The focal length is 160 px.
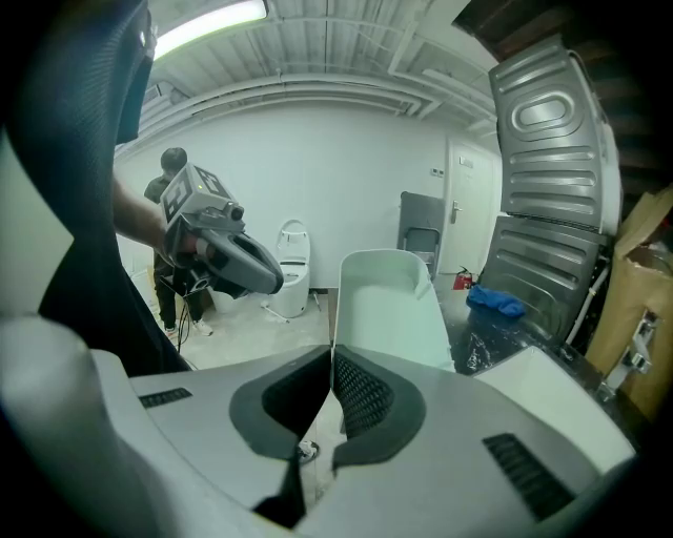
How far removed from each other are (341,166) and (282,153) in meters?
0.73

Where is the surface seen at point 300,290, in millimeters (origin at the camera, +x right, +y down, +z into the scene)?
(-396, 257, 1686)

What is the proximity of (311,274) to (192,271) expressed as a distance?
1931mm

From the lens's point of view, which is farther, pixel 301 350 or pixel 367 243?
pixel 367 243

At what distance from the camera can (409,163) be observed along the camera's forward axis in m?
1.76

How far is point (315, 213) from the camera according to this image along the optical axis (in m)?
1.87

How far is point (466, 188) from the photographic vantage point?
74.27 inches

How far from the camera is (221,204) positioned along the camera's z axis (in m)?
0.18

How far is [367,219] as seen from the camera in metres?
1.94

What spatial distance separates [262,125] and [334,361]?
244.5cm

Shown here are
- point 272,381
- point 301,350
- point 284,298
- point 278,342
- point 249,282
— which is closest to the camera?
point 272,381

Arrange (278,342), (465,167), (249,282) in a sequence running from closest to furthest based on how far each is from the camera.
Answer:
(249,282) < (278,342) < (465,167)

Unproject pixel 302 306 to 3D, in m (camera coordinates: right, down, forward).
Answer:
(-0.393, 0.450, 1.759)

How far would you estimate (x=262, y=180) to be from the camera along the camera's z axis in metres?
1.68

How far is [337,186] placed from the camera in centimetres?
179.2

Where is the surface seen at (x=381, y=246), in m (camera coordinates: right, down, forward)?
(0.589, -0.272, 2.055)

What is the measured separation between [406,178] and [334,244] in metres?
1.29

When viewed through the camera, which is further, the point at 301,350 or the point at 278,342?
the point at 278,342

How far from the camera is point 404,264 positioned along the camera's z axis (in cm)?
14.2

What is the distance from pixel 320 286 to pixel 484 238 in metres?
2.88

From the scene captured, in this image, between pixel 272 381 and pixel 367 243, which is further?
pixel 367 243

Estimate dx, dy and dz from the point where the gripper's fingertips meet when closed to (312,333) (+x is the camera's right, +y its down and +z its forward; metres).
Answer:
(-0.227, 0.600, 1.369)

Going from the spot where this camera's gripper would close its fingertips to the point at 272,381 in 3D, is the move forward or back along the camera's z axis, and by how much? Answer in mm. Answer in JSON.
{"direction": "back", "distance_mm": 49}

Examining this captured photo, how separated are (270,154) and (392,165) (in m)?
1.51

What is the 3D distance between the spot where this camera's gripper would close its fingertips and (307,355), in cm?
1.9

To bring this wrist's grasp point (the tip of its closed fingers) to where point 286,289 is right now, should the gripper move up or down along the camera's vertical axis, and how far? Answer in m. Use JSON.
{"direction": "down", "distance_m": 0.179}

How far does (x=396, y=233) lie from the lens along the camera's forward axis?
2021 millimetres
